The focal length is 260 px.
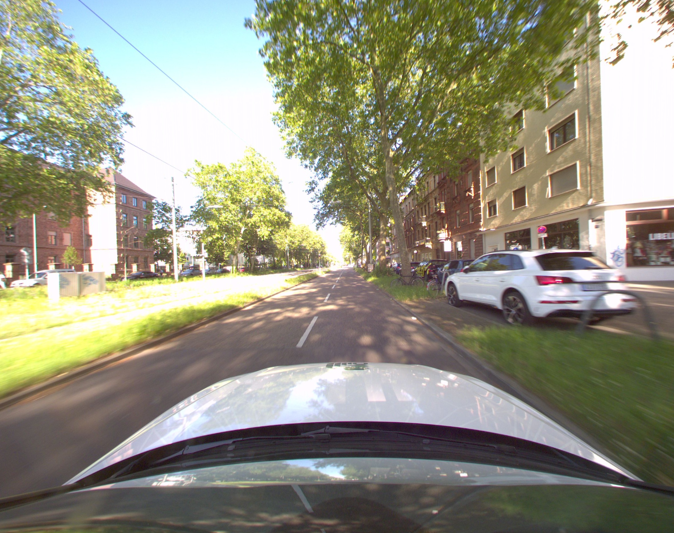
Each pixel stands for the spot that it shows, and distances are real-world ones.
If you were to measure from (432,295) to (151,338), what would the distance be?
8916 millimetres

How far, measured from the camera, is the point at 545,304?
4.61 m

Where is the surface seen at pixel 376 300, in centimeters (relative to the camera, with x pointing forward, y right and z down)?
(1085, 167, 141)

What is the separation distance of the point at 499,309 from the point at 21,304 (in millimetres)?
15786

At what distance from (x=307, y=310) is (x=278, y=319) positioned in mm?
1398

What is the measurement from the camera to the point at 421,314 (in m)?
7.29

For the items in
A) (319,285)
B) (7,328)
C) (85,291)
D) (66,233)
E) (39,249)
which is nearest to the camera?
(7,328)

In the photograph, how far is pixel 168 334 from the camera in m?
5.65

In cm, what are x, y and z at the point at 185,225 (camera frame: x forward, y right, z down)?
(3562, -2062, -554)

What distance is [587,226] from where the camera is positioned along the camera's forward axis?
45.9 ft

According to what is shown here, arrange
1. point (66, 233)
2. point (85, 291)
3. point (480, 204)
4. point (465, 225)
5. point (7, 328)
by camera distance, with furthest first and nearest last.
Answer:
1. point (66, 233)
2. point (465, 225)
3. point (480, 204)
4. point (85, 291)
5. point (7, 328)

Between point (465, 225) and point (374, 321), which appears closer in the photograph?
point (374, 321)

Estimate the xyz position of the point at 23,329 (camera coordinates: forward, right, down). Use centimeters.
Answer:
(637, -749, 148)

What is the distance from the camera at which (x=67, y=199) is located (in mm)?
20085

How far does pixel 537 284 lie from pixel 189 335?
7338mm

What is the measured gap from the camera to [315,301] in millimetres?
10682

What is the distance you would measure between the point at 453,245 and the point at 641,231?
16566mm

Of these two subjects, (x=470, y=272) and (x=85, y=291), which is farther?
(x=85, y=291)

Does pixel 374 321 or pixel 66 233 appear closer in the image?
pixel 374 321

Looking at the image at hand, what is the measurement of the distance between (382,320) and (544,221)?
16.9 metres

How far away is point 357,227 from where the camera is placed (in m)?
48.6

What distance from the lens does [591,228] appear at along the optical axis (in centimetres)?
1361

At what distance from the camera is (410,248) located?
5181 cm
